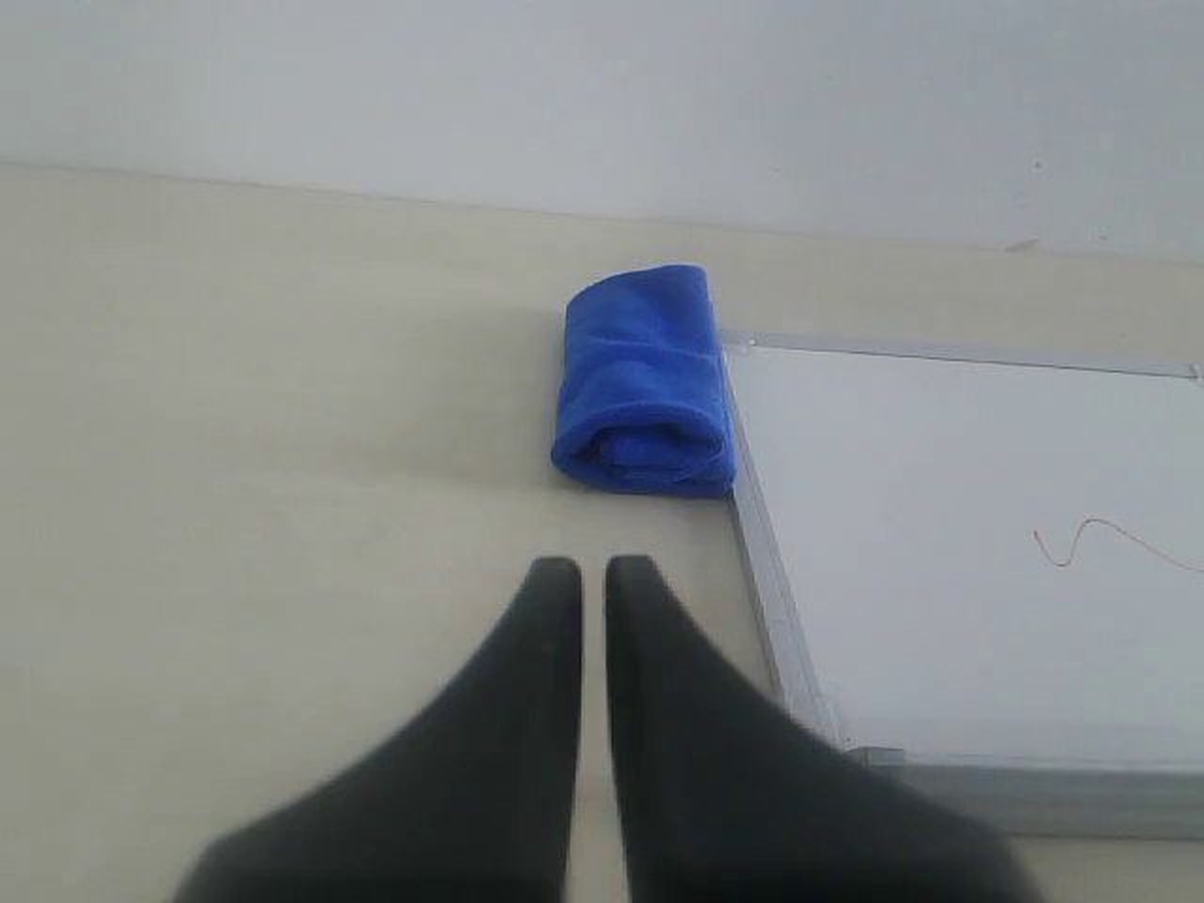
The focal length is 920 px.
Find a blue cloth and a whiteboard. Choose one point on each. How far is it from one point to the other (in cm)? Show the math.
Blue cloth: at (642, 384), depth ≈ 41.5 cm
Whiteboard: at (939, 527), depth ≈ 42.9 cm
Gap across the image ≈ 15.2 cm
Depth gap = 42.9 − 41.5 = 1.4 cm
Straight-line distance = √(gap across the image² + depth gap²) = √(15.2² + 1.4²) = 15.3 cm
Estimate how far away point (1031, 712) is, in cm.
34.7
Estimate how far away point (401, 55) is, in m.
0.60
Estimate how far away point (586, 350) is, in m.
0.46
